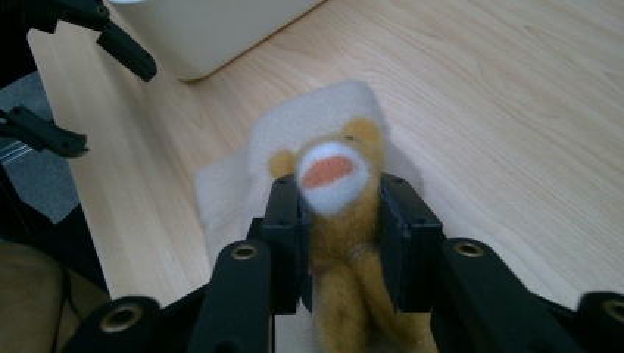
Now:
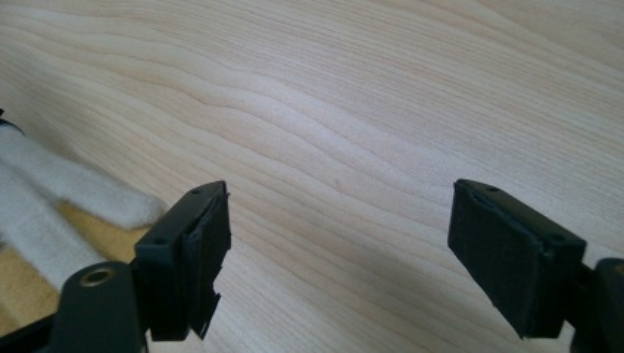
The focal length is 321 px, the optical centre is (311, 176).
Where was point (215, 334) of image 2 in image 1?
out of view
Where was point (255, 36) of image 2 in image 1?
[506, 186]
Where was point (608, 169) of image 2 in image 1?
out of view
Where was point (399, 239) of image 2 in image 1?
out of view
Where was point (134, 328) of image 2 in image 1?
on the gripper
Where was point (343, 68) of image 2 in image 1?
[590, 257]
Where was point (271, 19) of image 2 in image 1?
[524, 176]
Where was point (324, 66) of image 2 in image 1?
[570, 247]
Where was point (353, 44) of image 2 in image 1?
[605, 237]
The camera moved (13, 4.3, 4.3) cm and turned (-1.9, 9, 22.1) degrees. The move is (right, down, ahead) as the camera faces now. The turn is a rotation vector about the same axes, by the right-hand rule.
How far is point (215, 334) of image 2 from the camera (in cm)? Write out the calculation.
In image 1: out of view, so can't triangulate
Depth ≈ 14.7 cm
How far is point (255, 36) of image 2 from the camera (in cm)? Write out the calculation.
In image 1: (506, 186)
Lens distortion: small
Without the rotation = (506, 186) rotated by (1.9, -9, -22.1) degrees = (433, 116)
Shift in x = 433 - 255 = 178 px
Pixels from centre = 433 - 311 = 122 px
Depth = (focal length × move right - pixels from centre × move ahead) / shift = (321 × 13 - 122 × 4.3) / 178 = (4173 - 524.6) / 178 = 3648.4 / 178 = 20.5 cm
